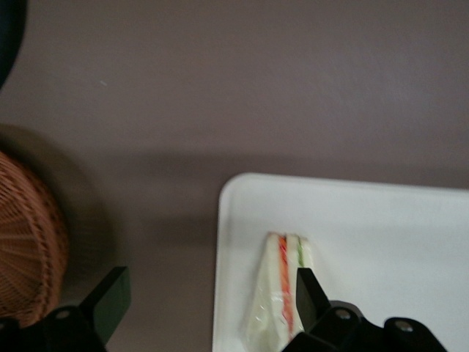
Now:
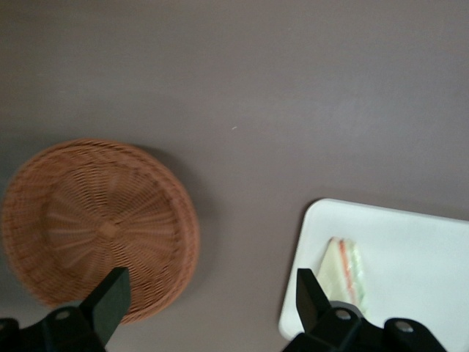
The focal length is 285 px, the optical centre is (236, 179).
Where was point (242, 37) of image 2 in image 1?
out of view
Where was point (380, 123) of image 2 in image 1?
[320, 44]
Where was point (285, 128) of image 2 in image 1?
[174, 73]
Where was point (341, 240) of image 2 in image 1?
[283, 237]
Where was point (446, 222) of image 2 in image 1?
[458, 196]
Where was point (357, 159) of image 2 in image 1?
[291, 106]
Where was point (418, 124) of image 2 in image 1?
[385, 36]
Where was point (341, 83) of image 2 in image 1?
out of view
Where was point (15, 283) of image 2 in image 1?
out of view
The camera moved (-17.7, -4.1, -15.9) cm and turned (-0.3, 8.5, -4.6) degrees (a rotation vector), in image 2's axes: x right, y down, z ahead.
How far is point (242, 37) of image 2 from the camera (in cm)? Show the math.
Same point in image 1: out of view, so can't triangulate
Depth by eye ≈ 41.9 cm
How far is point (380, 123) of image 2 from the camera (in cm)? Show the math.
Same point in image 1: (320, 44)
Lens distortion: small
Corrected for the turn = (320, 44) rotated by (0.3, -8.5, 4.6) degrees = (286, 52)
Parallax in x = 286 − 380 = -94 px
Pixels from centre = 286 − 236 = 50 px
Depth = (focal length × move right − pixels from centre × move ahead) ÷ parallax = (285 × (-17.7) − 50 × (-15.9)) ÷ (-94) = (-5044.5 − (-795)) ÷ (-94) = -4249.5 ÷ (-94) = 45.2 cm
